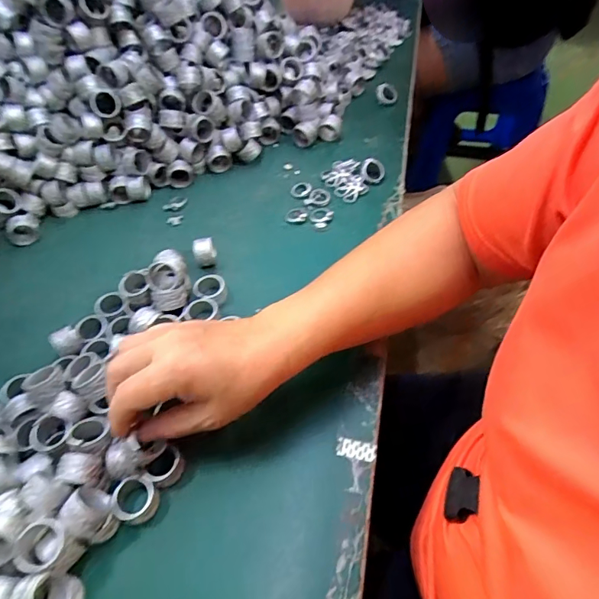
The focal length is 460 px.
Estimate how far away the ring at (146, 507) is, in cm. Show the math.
Edges: (136, 474), (136, 525)
Physical size ≈ 3.6 cm
Apparent size = 525 − 474 = 51 px
Distance = focal length × physical size ÷ apparent size = 460 × 3.6 ÷ 51 = 32.5 cm
